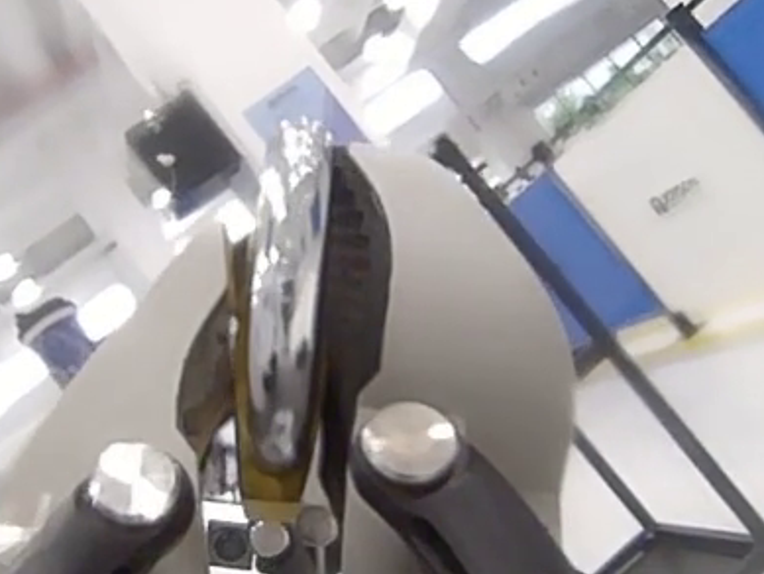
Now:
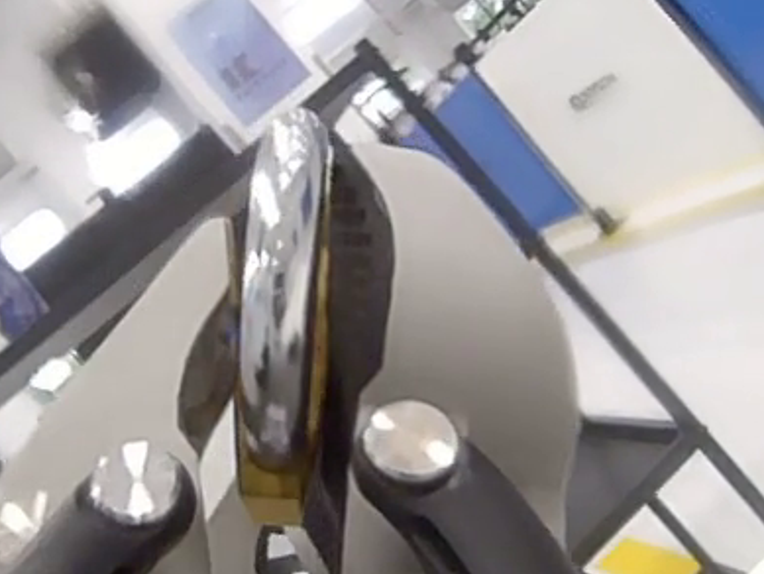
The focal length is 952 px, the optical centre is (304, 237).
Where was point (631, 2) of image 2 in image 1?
[714, 105]
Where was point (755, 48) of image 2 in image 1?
out of view
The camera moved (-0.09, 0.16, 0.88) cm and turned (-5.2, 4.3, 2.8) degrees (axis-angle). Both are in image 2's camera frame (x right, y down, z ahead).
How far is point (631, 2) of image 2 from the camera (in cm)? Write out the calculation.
In image 1: (714, 105)
Lens distortion: small
With the camera's turn undone = (714, 105) rotated by (5.2, -4.3, -2.8) degrees = (629, 3)
Parallax in x = 629 - 631 = -2 px, too small to triangulate
Depth by eye ≈ 332.7 cm
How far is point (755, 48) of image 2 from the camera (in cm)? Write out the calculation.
In image 1: out of view, so can't triangulate
Depth by eye ≈ 311.0 cm
